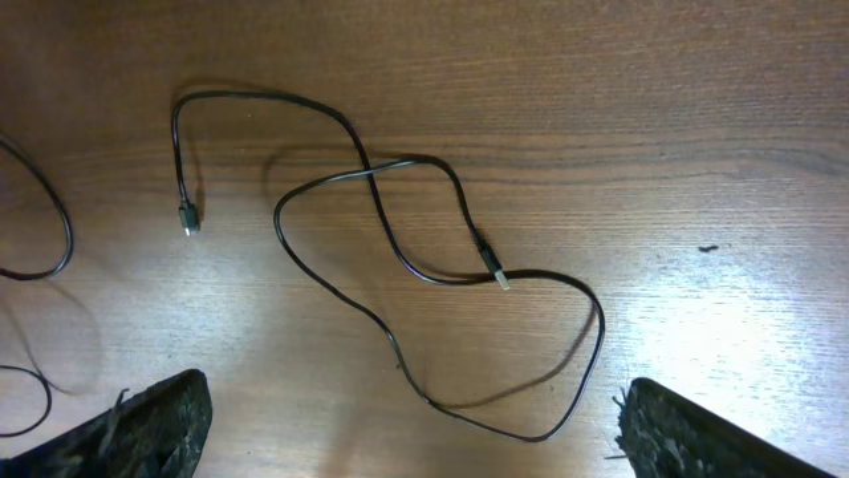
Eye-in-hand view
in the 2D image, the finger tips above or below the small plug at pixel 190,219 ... Below
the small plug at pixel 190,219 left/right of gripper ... Left
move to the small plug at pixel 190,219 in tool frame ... 6.5 inches to the left, then 1.7 inches down, then 8.3 inches forward
